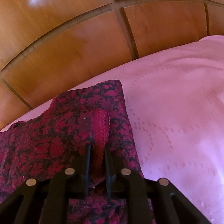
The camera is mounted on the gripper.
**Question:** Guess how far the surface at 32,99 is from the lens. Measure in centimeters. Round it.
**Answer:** ~36 centimeters

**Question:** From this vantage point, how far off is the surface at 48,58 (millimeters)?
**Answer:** ~295 millimeters

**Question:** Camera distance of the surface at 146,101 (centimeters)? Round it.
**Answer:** ~20 centimeters

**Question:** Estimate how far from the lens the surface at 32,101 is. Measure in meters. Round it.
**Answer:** ~0.36 meters

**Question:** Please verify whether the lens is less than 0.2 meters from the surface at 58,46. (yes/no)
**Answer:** No

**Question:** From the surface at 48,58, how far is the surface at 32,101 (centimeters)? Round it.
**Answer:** ~17 centimeters

